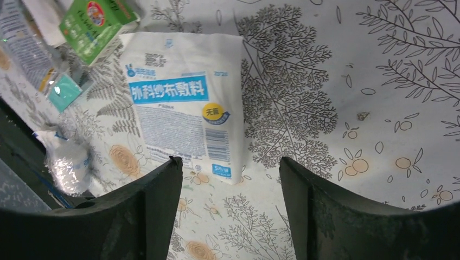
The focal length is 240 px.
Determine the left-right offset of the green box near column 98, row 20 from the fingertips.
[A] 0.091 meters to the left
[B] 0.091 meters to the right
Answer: A
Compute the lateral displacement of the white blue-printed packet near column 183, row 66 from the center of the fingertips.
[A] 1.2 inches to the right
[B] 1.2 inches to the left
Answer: B
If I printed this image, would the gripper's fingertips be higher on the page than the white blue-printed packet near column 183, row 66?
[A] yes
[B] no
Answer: B
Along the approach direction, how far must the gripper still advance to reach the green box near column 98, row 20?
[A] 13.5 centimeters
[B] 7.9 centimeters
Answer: B
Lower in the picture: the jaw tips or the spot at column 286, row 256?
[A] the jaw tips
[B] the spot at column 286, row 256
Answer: B
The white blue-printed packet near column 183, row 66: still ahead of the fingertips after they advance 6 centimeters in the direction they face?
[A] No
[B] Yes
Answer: A
